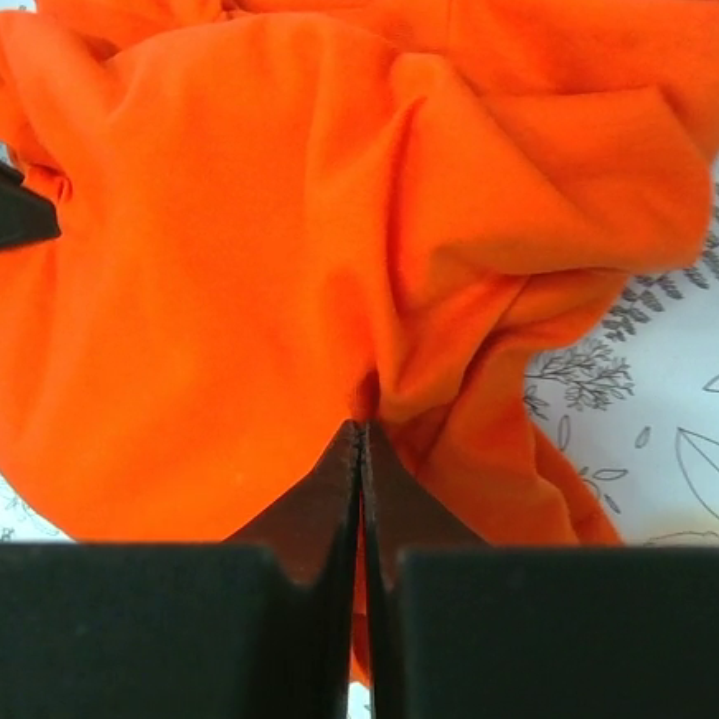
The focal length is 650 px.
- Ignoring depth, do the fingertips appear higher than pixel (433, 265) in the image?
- no
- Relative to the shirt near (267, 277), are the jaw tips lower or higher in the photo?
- lower
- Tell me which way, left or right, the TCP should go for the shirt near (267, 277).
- left
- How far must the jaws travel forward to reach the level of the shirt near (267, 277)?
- around 0.03 m
